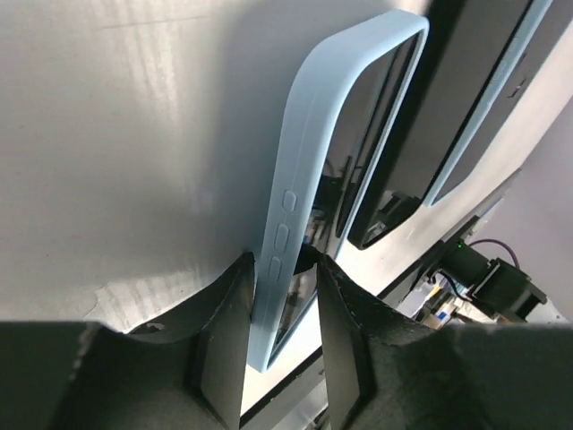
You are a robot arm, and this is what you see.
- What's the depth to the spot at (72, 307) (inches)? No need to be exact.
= 4
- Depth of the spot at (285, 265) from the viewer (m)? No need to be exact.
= 0.12
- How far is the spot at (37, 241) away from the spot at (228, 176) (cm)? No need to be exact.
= 5
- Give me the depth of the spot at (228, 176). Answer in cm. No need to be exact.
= 11
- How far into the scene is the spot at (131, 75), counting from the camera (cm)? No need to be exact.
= 7
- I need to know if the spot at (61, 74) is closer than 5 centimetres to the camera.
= no
